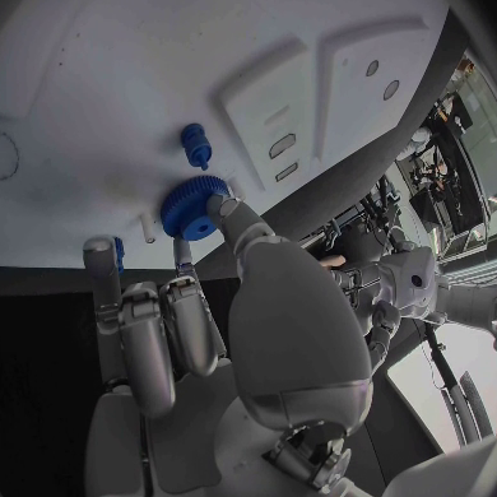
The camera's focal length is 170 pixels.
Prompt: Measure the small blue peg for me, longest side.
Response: 1.0 in

